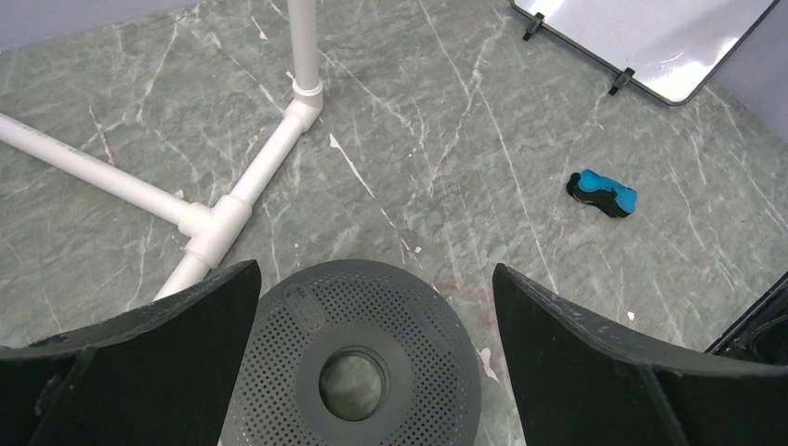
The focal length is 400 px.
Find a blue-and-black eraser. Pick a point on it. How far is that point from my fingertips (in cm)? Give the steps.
Where the fingertips would meet: pixel (376, 272), depth ≈ 14.9 cm
Blue-and-black eraser: pixel (597, 190), depth ≈ 47.4 cm
Ahead = object depth - fingertip depth = 47.4 - 14.9 = 32.5 cm
Right of the fingertips ≈ 25.0 cm
Down from the fingertips ≈ -5.8 cm
Distance = √(ahead² + right² + down²) = √(32.5² + 25.0² + (-5.8)²) = 41.4 cm
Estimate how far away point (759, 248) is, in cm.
50.3
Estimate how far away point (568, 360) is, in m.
0.087
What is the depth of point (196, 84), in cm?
48.5
